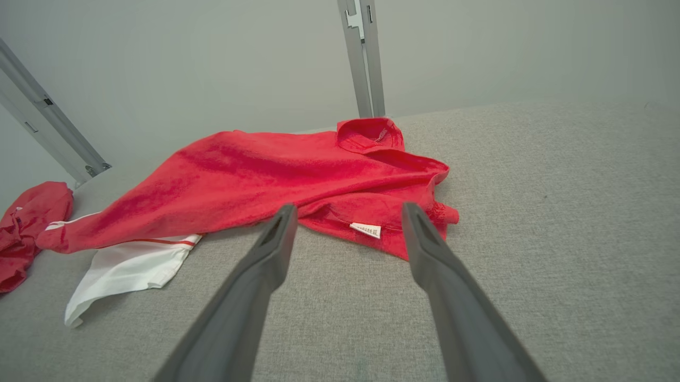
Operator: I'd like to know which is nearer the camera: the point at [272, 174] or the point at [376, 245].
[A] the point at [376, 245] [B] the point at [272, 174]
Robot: A
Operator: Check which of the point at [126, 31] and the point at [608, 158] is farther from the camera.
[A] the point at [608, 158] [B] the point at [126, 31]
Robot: B
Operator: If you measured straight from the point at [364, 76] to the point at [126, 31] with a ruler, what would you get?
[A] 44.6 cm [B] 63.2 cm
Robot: B
